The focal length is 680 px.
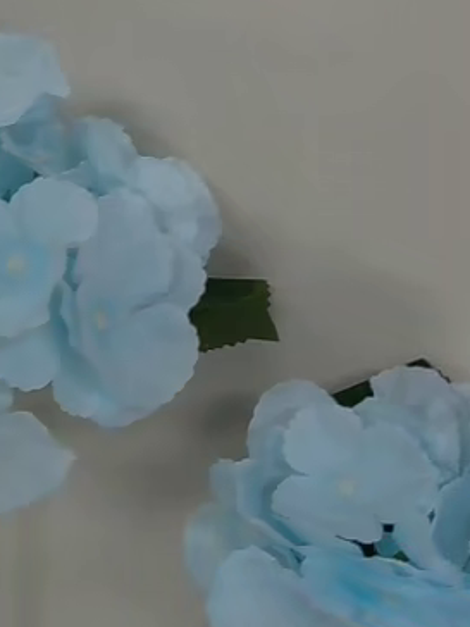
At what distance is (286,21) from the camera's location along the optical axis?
0.791 feet

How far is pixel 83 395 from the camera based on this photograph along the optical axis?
18.9cm

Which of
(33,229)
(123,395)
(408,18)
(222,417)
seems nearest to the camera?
(33,229)

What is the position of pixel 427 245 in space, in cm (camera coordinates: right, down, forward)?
(6.9, -2.4, 25.5)

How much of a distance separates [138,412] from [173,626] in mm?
136

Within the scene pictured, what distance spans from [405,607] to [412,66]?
17.6cm

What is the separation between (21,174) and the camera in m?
0.196

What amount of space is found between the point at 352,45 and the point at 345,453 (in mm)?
139

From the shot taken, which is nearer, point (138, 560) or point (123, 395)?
point (123, 395)

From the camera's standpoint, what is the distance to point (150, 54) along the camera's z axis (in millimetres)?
244

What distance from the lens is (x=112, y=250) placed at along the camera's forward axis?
7.66 inches

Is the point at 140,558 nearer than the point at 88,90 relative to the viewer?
No

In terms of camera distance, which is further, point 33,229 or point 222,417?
point 222,417

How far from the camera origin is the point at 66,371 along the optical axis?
0.184 m

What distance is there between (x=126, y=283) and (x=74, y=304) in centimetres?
2.4

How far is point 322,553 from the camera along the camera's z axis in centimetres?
19.3

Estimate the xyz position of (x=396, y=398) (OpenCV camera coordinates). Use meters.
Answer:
(0.055, 0.029, 0.235)

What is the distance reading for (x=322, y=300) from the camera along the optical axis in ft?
0.853

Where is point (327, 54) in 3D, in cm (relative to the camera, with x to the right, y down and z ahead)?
(3.2, -9.0, 24.3)

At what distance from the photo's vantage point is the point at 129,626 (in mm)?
291

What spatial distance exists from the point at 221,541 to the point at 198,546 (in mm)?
11

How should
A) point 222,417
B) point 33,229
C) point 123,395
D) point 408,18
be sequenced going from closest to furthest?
point 33,229
point 123,395
point 408,18
point 222,417

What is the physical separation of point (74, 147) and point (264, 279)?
0.282 ft
